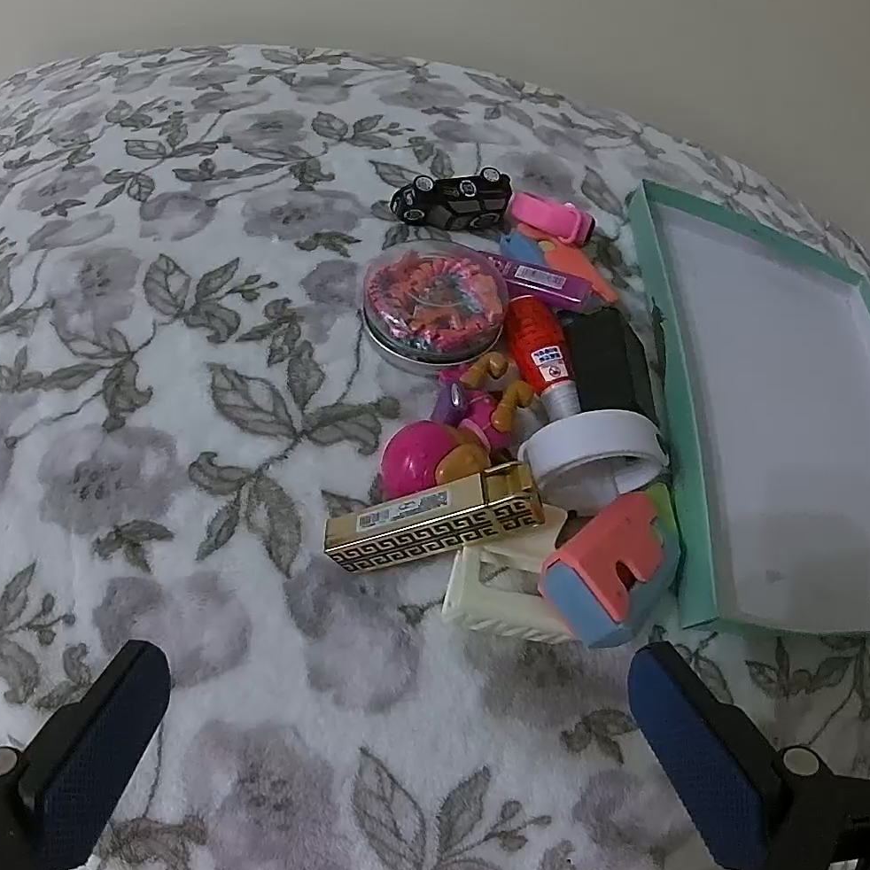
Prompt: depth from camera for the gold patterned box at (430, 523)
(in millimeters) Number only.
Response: 185

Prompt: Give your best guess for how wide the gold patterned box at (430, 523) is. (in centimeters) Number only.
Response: 2

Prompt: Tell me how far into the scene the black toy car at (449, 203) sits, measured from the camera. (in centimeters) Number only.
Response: 28

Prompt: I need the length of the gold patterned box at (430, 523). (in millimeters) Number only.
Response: 79

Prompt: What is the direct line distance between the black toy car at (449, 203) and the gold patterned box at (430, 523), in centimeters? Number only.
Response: 20

